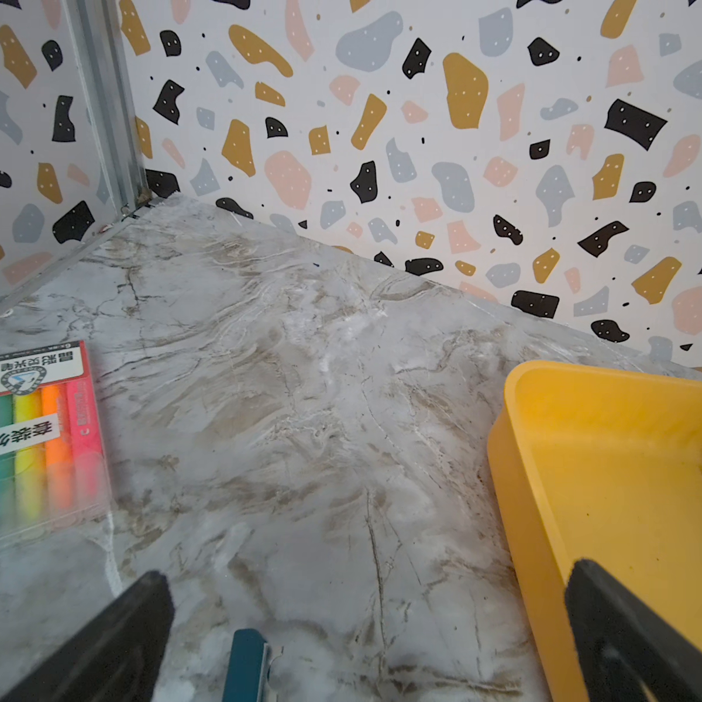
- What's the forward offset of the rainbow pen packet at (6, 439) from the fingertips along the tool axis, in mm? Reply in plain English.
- Measured along the approach axis, the fingertips are short of the rainbow pen packet at (6, 439) by 131mm.
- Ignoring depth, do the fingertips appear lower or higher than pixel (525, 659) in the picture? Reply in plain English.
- In the picture, the fingertips appear higher than pixel (525, 659).
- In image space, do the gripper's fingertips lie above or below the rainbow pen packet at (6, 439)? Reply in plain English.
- The gripper's fingertips appear below the rainbow pen packet at (6, 439) in the picture.
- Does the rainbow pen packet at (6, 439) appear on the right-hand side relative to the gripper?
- No
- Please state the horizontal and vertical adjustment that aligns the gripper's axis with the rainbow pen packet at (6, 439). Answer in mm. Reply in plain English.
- Aligning the claw with the rainbow pen packet at (6, 439) in the gripper's own frame takes 214mm left and 56mm down.
